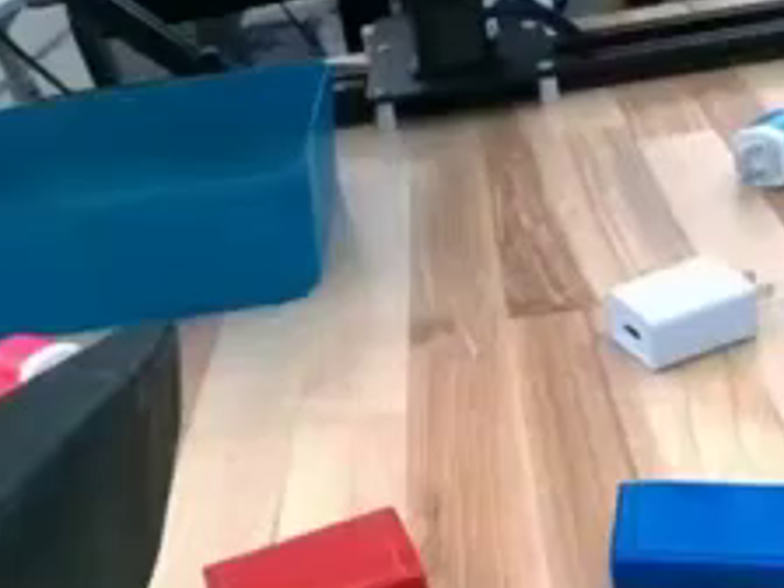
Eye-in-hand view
* **Distance (the white plug block near 684,313, the red block near 327,586):** 17.6 cm
* **the white plug block near 684,313 long side:** 5.7 cm
* **gripper opening for the white plug block near 684,313:** 3.4 cm
